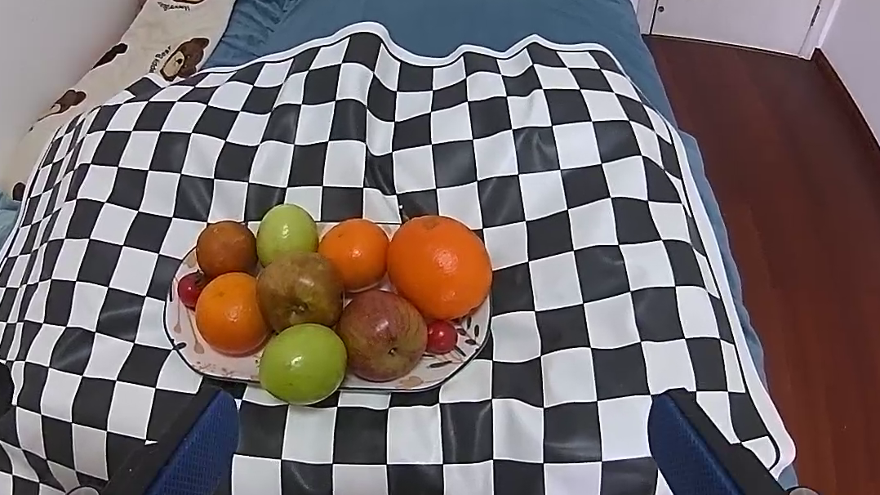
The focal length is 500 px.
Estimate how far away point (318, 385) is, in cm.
32.4
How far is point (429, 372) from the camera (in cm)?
37.7
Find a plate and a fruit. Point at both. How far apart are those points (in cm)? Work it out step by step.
Plate: at (211, 363), depth ≈ 37.0 cm
Fruit: at (437, 263), depth ≈ 37.2 cm
Gap in the image plane ≈ 20.1 cm
Depth gap = 37.2 - 37.0 = 0.2 cm
Total distance = √(gap in the image plane² + depth gap²) = √(20.1² + 0.2²) = 20.1 cm
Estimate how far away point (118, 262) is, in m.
0.402
